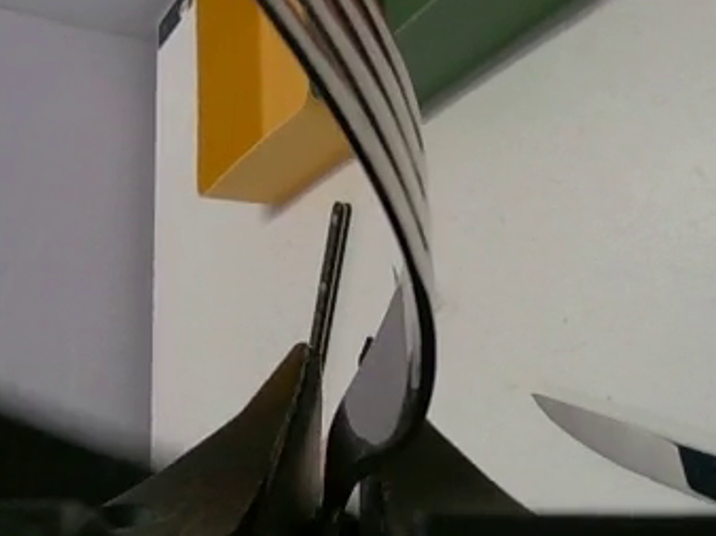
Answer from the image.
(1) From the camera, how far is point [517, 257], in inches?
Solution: 15.9 in
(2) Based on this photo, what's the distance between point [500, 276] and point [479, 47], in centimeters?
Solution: 11.8 cm
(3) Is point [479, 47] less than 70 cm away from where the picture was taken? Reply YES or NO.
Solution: YES
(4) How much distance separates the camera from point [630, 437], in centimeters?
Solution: 33.3 cm
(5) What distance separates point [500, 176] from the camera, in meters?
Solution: 0.421 m
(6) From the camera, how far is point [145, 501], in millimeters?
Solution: 79 mm
